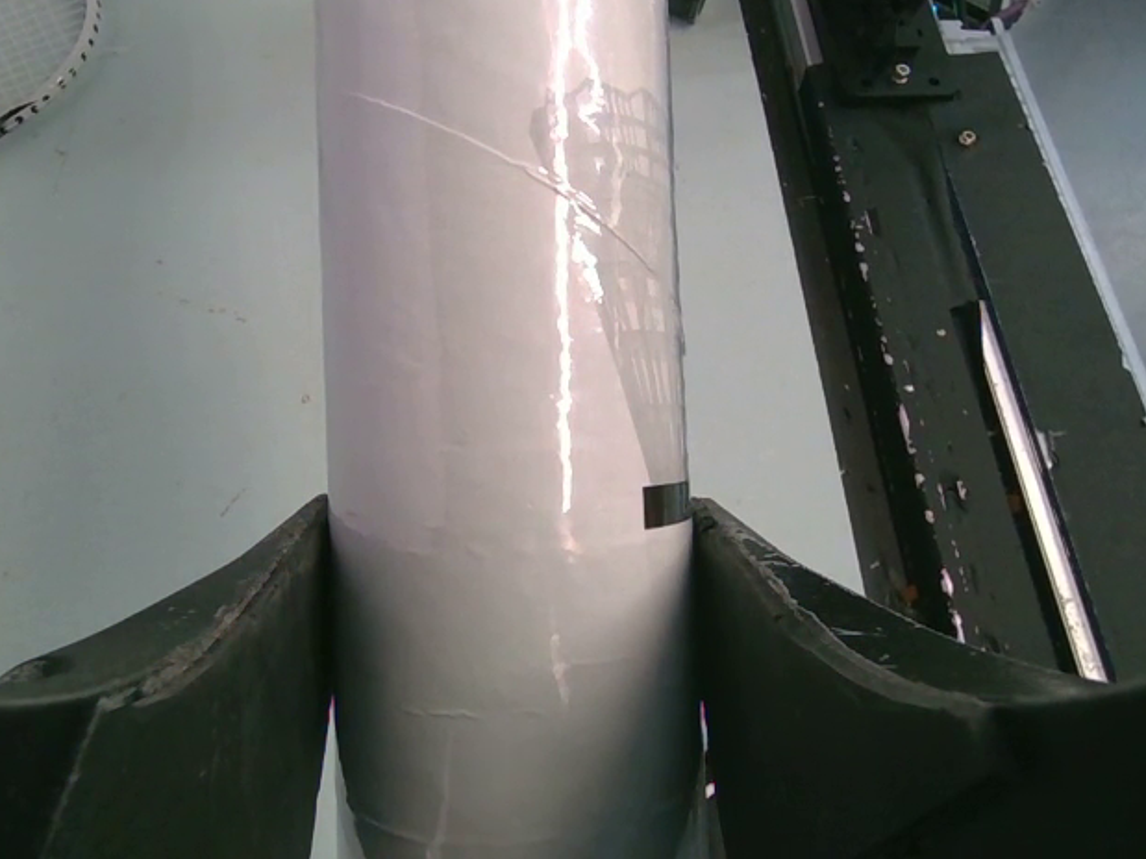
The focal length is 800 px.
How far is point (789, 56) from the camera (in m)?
0.483
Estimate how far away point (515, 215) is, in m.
0.108
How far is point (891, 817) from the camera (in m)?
0.065
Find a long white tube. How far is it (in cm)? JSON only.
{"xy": [493, 86], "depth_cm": 10.9}
